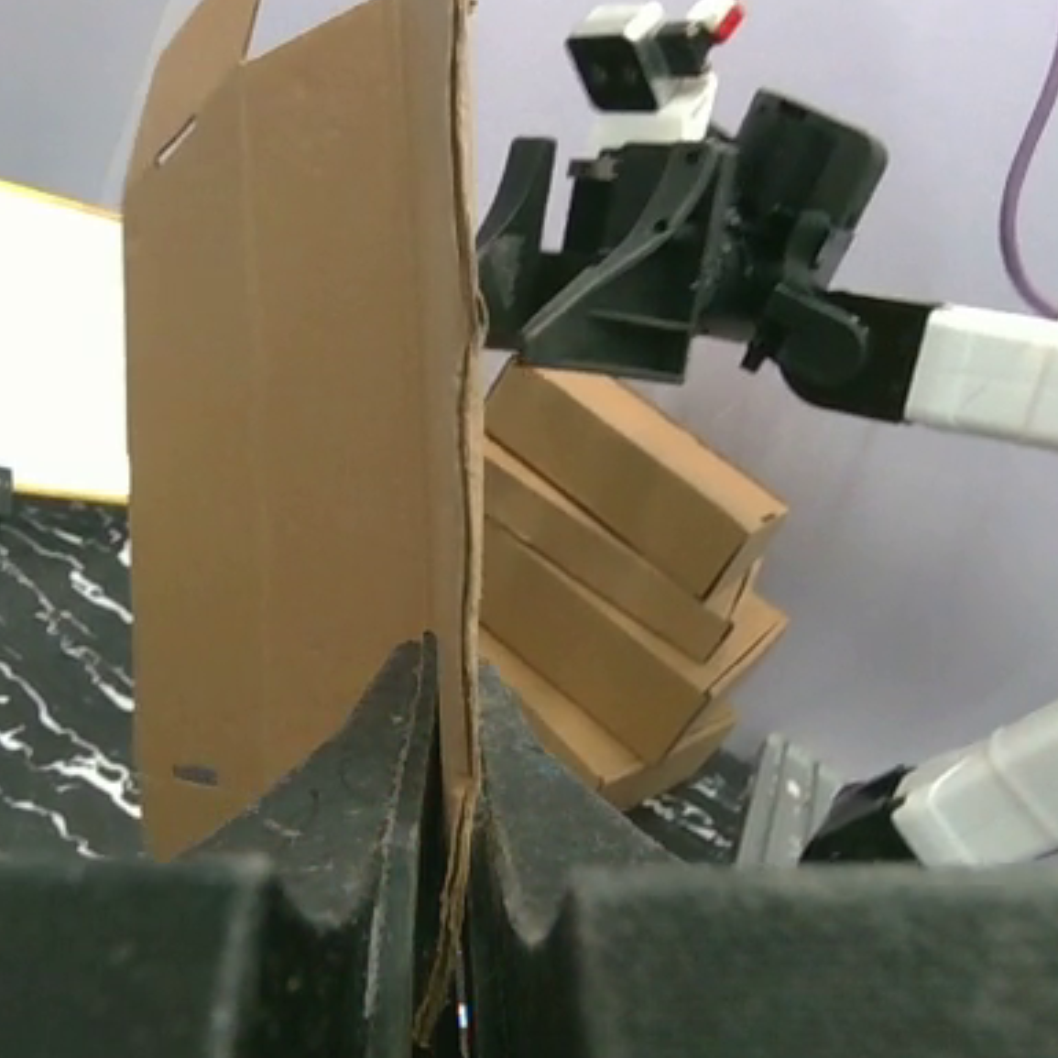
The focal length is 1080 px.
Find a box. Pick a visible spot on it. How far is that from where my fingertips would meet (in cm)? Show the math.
Where the fingertips would meet: pixel (444, 678), depth ≈ 14.9 cm
Box: pixel (583, 430), depth ≈ 65.0 cm
Forward = object depth - fingertip depth = 65.0 - 14.9 = 50.1 cm
Right of the fingertips ≈ 7.7 cm
Down from the fingertips ≈ -8.5 cm
Total distance = sqrt(forward^2 + right^2 + down^2) = sqrt(50.1^2 + 7.7^2 + (-8.5)^2) = 51.4 cm
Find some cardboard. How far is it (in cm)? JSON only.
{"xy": [638, 685], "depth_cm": 63.4}
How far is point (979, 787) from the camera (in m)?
0.507
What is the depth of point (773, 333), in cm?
50.4
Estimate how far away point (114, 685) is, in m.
0.577
